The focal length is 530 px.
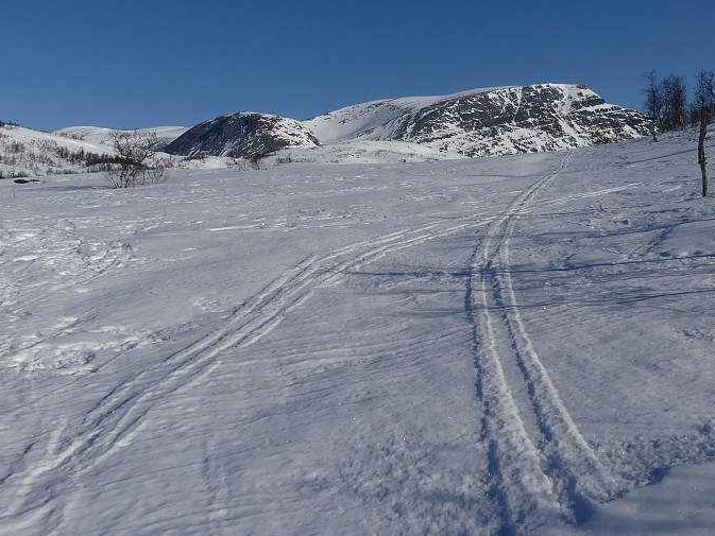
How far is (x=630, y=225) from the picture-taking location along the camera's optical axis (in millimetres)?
11547

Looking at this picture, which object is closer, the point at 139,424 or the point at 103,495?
the point at 103,495

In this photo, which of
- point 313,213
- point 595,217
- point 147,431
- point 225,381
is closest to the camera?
point 147,431

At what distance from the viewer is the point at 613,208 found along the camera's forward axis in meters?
14.0

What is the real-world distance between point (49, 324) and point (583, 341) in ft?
23.8

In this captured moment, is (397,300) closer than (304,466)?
No

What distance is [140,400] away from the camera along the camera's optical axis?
5434mm

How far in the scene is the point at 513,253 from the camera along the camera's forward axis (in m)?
10.3

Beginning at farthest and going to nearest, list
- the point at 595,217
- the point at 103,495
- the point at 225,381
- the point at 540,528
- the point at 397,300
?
the point at 595,217
the point at 397,300
the point at 225,381
the point at 103,495
the point at 540,528

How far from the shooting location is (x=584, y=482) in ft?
11.4

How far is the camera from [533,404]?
15.1 feet

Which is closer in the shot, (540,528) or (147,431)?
(540,528)

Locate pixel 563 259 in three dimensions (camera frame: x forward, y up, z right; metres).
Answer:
(9.47, 0.15, 3.70)

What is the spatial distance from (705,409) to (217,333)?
5.51m

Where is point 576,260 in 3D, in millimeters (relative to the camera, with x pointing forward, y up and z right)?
(9277, 131, 3847)

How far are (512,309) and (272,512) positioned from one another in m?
4.50

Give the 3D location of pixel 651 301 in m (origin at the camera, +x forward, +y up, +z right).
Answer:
(6.80, -0.44, 3.80)

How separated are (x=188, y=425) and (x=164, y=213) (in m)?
13.2

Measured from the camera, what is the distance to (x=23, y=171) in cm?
6474

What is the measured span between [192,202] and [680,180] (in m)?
17.3

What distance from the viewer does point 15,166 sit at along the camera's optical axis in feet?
228

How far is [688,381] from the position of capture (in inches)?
181

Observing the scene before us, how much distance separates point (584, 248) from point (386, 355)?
18.9 ft
